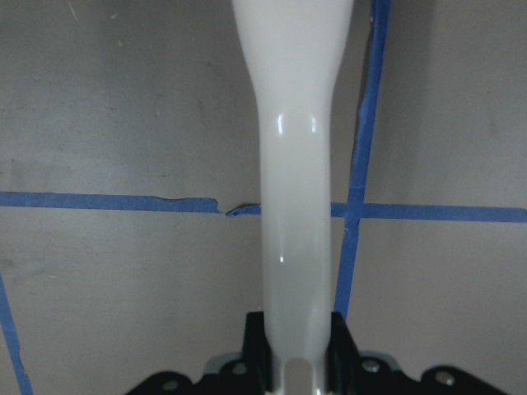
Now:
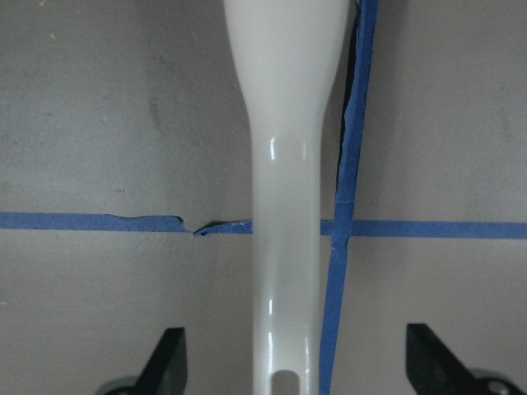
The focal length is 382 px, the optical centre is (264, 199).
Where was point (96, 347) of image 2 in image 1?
[133, 319]
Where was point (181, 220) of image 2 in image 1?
[216, 202]
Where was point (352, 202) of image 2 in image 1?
[363, 187]
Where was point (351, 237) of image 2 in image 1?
[361, 219]
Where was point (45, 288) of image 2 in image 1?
[92, 263]
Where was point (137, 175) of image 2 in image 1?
[181, 162]
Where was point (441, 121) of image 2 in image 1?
[439, 119]
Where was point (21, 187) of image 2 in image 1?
[80, 171]
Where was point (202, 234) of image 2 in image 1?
[234, 214]
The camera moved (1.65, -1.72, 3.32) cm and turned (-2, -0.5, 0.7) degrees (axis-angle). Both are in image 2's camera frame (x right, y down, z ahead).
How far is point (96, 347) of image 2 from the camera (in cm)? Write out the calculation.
Same point in image 1: (133, 319)
Lens distortion: small
With the camera's turn undone = (133, 319) rotated by (2, 0.5, -0.7) degrees = (139, 306)
Parallax in x = 139 - 96 = 43 px
Pixels from centre = 139 - 264 = -125 px
Depth = (focal length · move right - pixels from centre · move ahead) / parallax = (382 · 1.65 - (-125) · 3.32) / 43 = (630.3 - (-415)) / 43 = 1045.3 / 43 = 24.3 cm
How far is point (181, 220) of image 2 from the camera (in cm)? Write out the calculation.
Same point in image 1: (216, 202)
Lens distortion: small
With the camera's turn undone = (216, 202) rotated by (2, 0.5, -0.7) degrees = (219, 189)
Parallax in x = 219 - 181 = 38 px
Pixels from centre = 219 - 264 = -45 px
Depth = (focal length · move right - pixels from centre · move ahead) / parallax = (382 · 1.65 - (-45) · 3.32) / 38 = (630.3 - (-149.4)) / 38 = 779.7 / 38 = 20.5 cm
